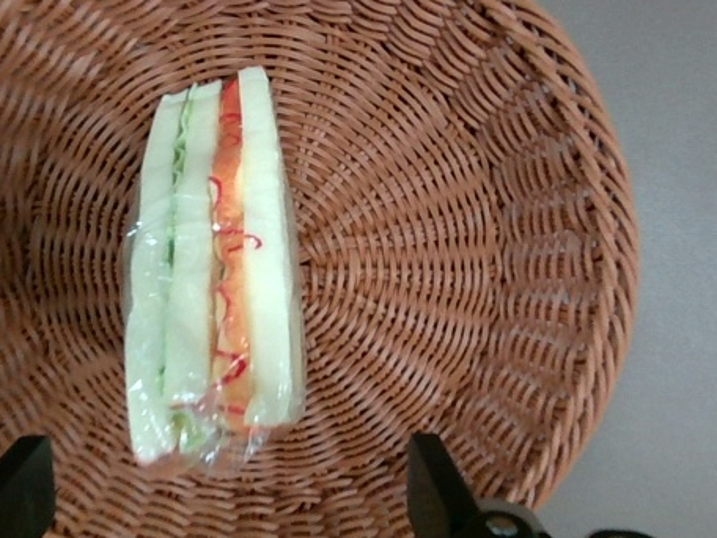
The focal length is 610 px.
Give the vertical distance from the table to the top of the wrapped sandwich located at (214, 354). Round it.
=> approx. 13 cm
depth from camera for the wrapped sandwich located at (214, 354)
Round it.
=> approx. 17 cm
